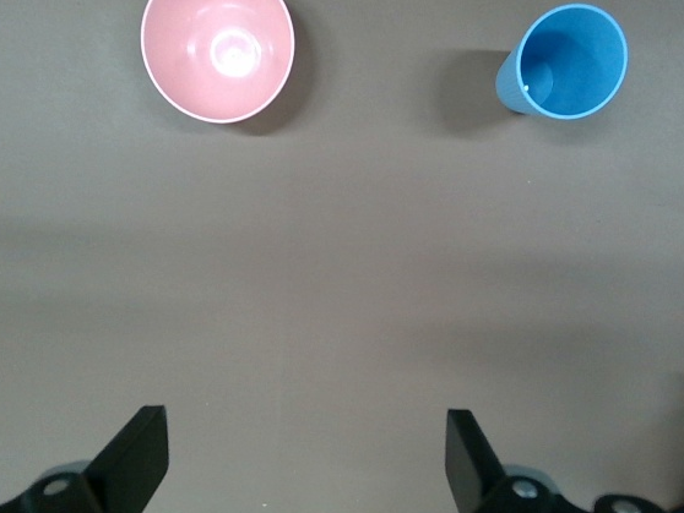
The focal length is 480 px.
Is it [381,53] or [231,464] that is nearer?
[381,53]

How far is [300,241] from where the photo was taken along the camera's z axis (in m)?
0.492

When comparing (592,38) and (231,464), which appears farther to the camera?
(231,464)

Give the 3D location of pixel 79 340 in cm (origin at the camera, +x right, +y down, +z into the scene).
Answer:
(-29.3, 9.4, 52.7)

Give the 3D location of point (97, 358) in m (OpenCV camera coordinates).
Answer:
(-0.274, 0.114, 0.530)

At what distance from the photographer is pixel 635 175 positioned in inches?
18.30

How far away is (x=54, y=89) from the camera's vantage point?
47.1 cm

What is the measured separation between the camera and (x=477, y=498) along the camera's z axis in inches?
4.52

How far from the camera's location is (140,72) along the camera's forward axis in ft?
1.523

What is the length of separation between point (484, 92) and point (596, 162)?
0.131m

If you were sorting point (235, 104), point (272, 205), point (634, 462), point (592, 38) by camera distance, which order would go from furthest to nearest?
point (634, 462), point (272, 205), point (235, 104), point (592, 38)

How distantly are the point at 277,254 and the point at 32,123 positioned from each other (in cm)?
28.4

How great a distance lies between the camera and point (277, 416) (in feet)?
1.757

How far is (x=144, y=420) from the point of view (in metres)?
0.136

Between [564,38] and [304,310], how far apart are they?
1.151 feet

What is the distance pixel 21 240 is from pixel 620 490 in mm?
720

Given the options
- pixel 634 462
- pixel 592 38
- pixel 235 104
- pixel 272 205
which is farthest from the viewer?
pixel 634 462

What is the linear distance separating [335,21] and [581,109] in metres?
0.236

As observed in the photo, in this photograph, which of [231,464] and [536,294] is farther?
[231,464]

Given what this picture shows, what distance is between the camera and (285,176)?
1.573ft

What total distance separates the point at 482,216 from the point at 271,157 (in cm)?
22.1

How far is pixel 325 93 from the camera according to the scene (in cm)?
46.1

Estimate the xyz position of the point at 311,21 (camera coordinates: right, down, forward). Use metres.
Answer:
(-0.029, -0.225, 0.447)
